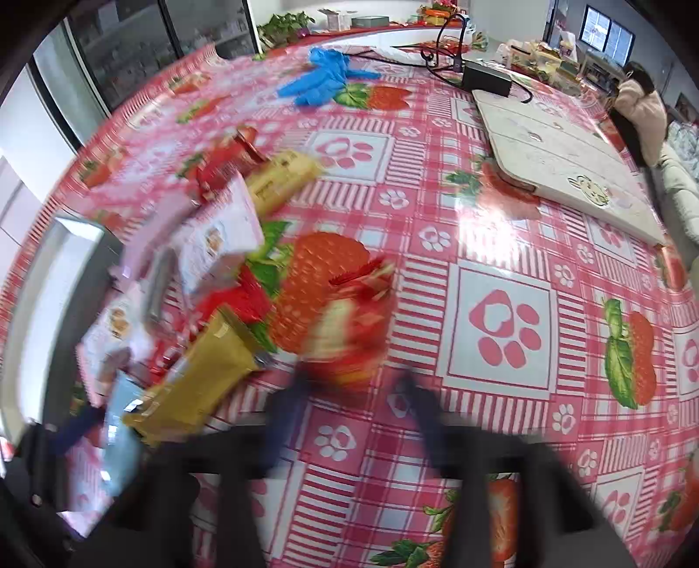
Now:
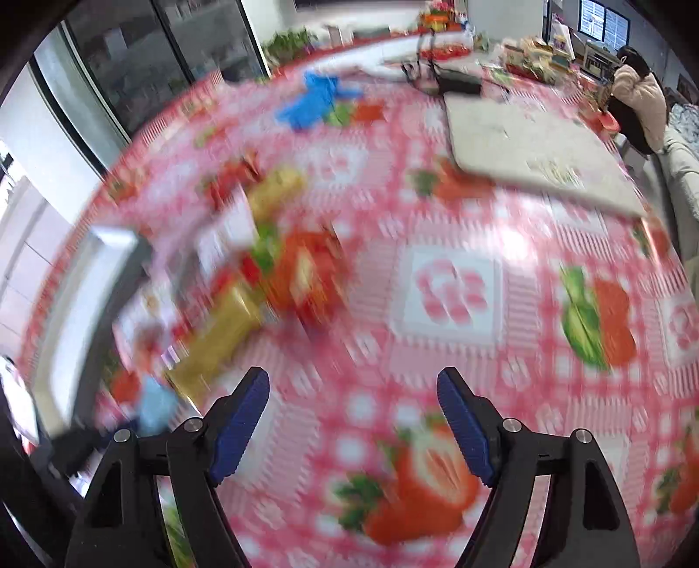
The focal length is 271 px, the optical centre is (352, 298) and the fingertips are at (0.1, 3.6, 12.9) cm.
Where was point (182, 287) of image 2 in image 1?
[154, 298]
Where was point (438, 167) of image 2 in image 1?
[477, 168]
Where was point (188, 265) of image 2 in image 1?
[162, 268]
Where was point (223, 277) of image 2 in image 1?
[209, 291]
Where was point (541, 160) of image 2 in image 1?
[579, 176]
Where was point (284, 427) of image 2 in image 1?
[308, 496]
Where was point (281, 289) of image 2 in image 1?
[293, 315]
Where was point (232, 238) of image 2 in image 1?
[225, 240]
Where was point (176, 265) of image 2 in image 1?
[147, 267]
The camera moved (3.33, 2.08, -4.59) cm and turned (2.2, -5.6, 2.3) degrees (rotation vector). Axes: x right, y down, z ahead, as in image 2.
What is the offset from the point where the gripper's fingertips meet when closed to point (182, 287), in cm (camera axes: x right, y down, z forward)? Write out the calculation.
Match in image 1: (154, 298)
Lens distortion: too large to triangulate
Estimated depth ≈ 19.3 cm
Right of the camera ≈ -14.1 cm
Down from the camera ≈ -0.9 cm
From the fingertips = (right, down, depth) - fingertips = (-14.1, -0.9, 19.3) - (0.1, 3.6, 12.9) = (-14.2, -4.5, 6.4) cm
Would closing now pinch that exact spot? no
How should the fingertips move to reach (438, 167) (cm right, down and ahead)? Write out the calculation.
Match in image 1: (477, 168)
Lens distortion: too large to triangulate
Estimated depth ≈ 22.1 cm
Right of the camera ≈ 8.1 cm
Down from the camera ≈ -12.3 cm
From the fingertips = (right, down, depth) - fingertips = (8.1, -12.3, 22.1) - (0.1, 3.6, 12.9) = (8.0, -15.9, 9.2) cm
Would closing now pinch that exact spot? no
